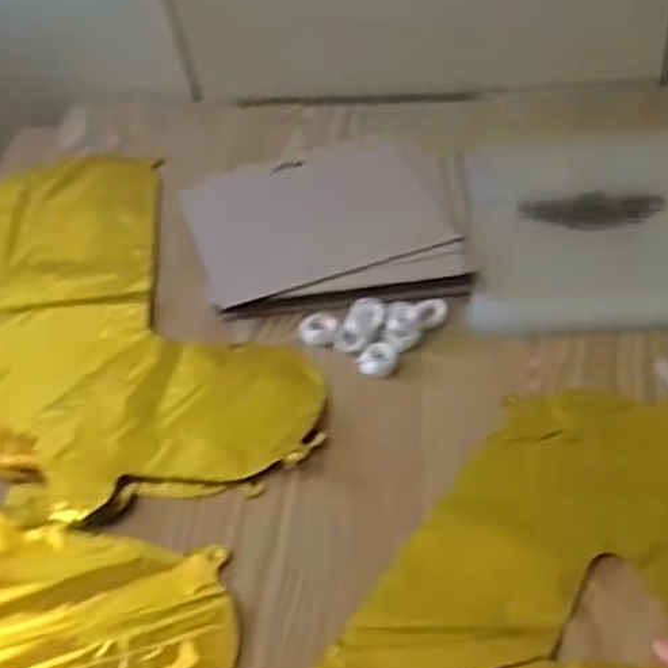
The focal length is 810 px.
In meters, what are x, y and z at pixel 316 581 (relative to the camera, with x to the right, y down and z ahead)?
(-0.010, 0.144, 0.456)

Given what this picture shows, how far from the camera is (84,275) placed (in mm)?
704

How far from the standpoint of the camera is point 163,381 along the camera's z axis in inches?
23.35

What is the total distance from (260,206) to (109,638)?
393 millimetres

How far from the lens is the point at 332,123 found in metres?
0.818

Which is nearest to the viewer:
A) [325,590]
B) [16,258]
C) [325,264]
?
[325,590]

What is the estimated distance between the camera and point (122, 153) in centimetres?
82.6

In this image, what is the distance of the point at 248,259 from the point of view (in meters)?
0.672

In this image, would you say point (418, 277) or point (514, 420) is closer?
point (514, 420)

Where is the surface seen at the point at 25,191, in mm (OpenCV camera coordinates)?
(-271, -121, 785)

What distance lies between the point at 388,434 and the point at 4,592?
0.248 m

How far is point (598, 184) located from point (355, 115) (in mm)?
250

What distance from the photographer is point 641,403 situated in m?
0.518

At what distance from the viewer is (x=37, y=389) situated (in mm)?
598

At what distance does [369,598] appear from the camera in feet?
1.461

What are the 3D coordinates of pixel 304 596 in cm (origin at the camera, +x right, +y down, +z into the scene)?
(-1.7, 15.0, 45.0)

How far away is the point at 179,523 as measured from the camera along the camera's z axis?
501 millimetres

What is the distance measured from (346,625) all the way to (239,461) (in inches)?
5.36

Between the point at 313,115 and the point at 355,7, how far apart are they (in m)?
0.104

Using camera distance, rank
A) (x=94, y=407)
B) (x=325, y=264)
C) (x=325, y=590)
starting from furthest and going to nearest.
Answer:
(x=325, y=264) > (x=94, y=407) > (x=325, y=590)

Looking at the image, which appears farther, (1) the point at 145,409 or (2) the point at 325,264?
(2) the point at 325,264

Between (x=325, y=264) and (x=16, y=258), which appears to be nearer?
(x=325, y=264)

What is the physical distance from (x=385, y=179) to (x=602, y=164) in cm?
19.0
